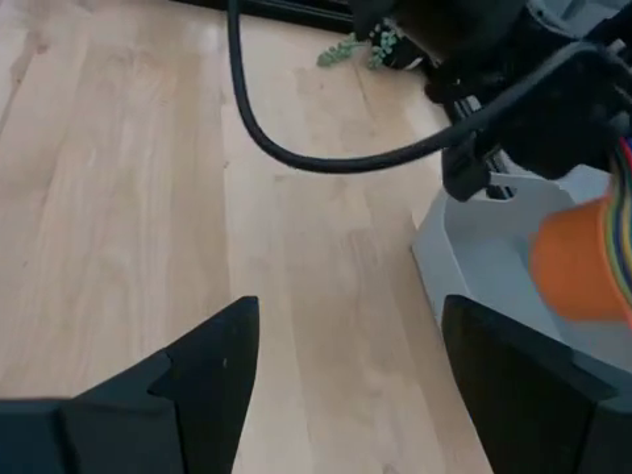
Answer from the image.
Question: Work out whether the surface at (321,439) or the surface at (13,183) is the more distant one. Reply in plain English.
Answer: Between the surface at (321,439) and the surface at (13,183), the more distant from the lens is the surface at (13,183).

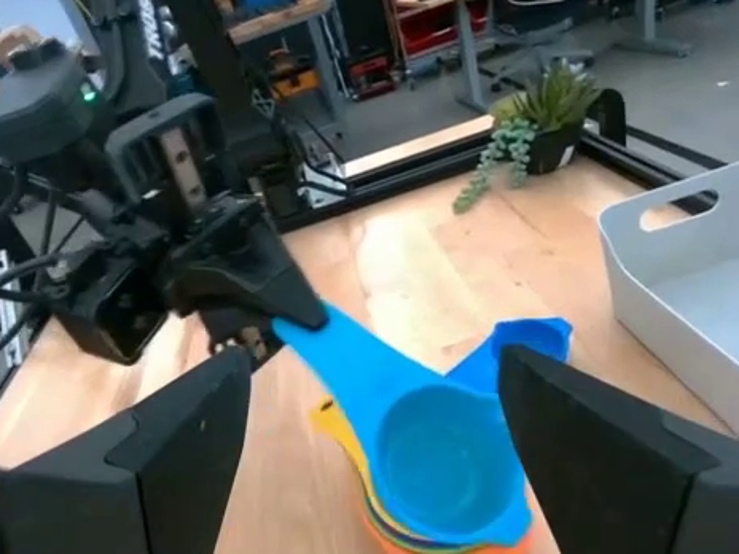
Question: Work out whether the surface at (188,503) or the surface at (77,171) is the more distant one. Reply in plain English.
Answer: Between the surface at (188,503) and the surface at (77,171), the more distant from the lens is the surface at (77,171).

